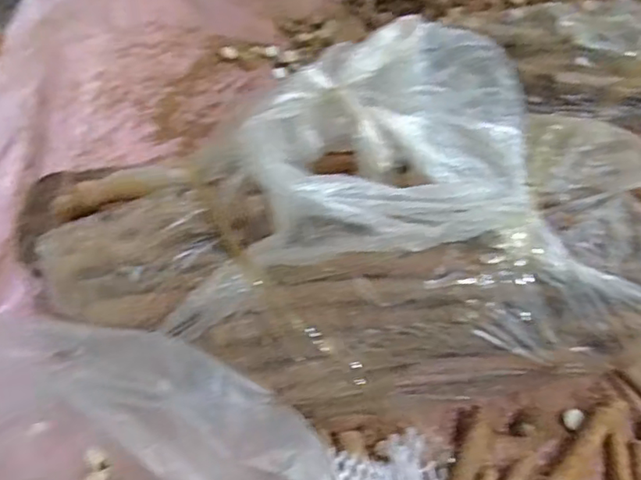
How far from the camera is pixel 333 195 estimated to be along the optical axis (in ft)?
1.40

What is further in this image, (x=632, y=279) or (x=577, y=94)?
(x=577, y=94)

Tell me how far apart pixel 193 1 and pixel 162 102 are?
0.716ft

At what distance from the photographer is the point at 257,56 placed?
91.0 centimetres

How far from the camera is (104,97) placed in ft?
2.81

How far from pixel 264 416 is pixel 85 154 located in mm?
497

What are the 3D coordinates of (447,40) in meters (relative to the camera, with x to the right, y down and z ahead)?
(0.105, -0.162, 0.523)

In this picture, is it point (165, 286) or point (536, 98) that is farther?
point (536, 98)

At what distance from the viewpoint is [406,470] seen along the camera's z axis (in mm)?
516

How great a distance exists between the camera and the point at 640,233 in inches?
20.51

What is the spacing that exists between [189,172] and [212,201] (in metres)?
0.05

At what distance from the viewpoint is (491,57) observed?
52.3 cm

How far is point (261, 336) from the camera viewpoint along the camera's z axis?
1.695ft

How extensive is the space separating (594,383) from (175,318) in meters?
0.43

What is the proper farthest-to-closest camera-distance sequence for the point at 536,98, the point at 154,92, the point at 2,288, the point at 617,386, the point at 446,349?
the point at 154,92
the point at 536,98
the point at 2,288
the point at 617,386
the point at 446,349

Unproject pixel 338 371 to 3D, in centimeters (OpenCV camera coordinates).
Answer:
(1.6, 11.9, 51.5)

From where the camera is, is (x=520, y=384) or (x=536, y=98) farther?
(x=536, y=98)

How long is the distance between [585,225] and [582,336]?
0.10 m

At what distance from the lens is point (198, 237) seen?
1.765 ft

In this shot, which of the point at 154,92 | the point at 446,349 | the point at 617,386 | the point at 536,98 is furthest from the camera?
the point at 154,92

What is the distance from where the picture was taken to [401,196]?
0.46 m

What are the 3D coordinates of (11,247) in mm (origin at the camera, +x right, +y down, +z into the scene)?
(-377, 12, 708)

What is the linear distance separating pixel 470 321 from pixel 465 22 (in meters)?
0.42
